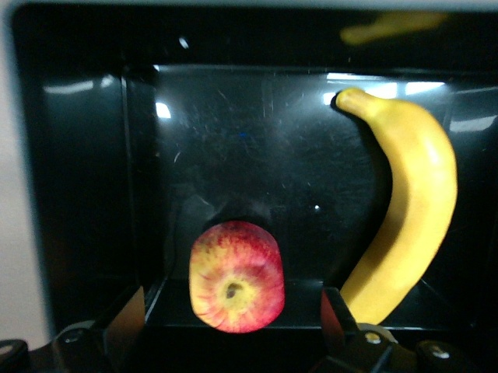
the apple near (237, 276) camera range = 19 centimeters.
